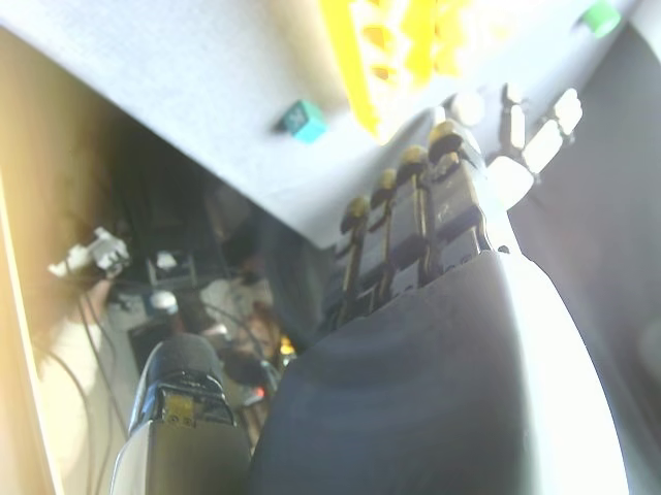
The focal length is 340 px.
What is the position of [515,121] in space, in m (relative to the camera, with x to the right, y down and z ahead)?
(0.198, -0.174, 0.414)

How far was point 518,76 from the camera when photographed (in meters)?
0.47

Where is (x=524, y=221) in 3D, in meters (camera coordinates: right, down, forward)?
(0.400, -0.099, 0.799)

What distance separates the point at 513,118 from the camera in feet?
1.36

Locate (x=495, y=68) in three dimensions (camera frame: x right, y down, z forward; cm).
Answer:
(17.5, -24.1, 41.8)

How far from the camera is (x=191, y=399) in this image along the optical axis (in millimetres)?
81

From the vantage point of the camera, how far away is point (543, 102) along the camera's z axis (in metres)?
0.58

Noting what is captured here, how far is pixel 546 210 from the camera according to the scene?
77.9cm

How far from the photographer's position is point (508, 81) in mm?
455

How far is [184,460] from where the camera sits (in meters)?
0.07

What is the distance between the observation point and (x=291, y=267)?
629mm

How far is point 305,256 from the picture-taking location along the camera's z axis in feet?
2.04
